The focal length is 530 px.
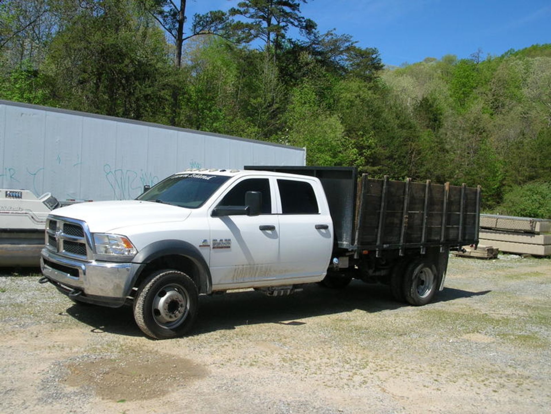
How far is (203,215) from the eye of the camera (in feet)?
21.1

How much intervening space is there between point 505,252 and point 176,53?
71.3 feet

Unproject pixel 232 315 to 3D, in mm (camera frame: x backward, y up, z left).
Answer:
(-7590, -1552, 619)

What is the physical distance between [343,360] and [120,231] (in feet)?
9.20

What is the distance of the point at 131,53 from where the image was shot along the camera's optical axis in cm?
2478

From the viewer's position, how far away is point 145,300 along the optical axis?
5836 mm

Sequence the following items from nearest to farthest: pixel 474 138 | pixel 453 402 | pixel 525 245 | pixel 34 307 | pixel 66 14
1. pixel 453 402
2. pixel 34 307
3. pixel 525 245
4. pixel 66 14
5. pixel 474 138

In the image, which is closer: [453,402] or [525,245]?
[453,402]

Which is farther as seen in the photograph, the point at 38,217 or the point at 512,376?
the point at 38,217

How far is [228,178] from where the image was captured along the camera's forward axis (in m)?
6.97

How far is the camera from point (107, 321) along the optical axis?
673 cm

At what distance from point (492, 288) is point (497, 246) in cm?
758

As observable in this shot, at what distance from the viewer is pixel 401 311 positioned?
28.6 feet

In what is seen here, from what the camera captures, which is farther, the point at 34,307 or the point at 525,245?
the point at 525,245

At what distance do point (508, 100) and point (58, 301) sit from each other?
60.0m

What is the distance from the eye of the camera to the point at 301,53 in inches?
1603

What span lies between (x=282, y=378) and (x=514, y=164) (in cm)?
4017

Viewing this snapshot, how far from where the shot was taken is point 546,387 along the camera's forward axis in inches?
209

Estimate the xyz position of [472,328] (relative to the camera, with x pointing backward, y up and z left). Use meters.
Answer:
(-7.63, -1.75, -2.84)

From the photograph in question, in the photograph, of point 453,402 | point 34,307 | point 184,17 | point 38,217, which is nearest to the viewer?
point 453,402

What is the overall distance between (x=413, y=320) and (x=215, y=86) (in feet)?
86.1

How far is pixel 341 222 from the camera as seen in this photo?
313 inches

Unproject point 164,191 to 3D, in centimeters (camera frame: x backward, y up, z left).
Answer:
(-724, 21, 152)
